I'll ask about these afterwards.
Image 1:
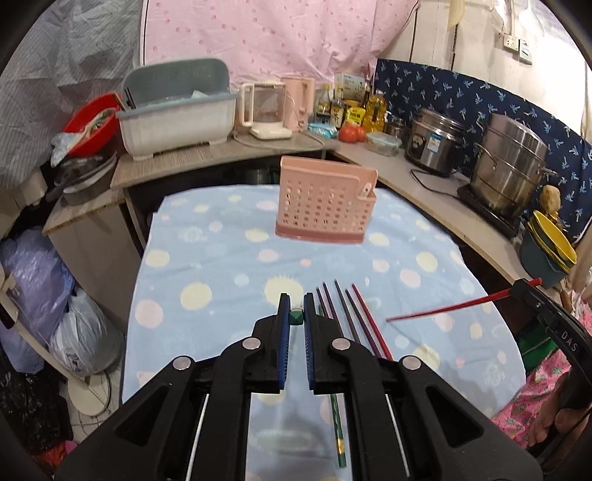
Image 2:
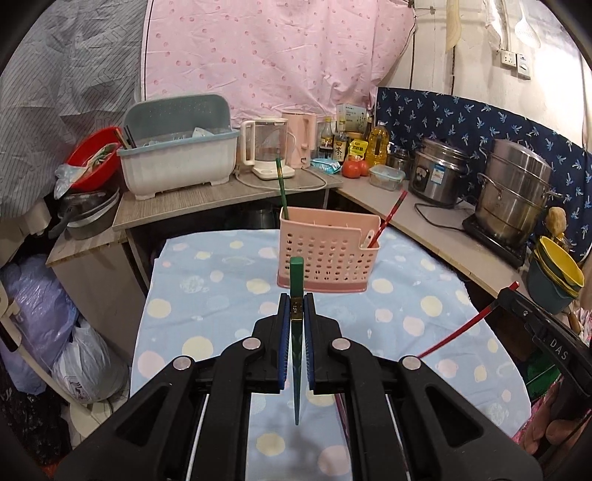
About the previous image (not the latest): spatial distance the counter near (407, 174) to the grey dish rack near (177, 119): 82 cm
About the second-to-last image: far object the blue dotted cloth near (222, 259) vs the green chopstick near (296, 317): the blue dotted cloth
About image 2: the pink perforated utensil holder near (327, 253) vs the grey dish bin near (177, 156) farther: the grey dish bin
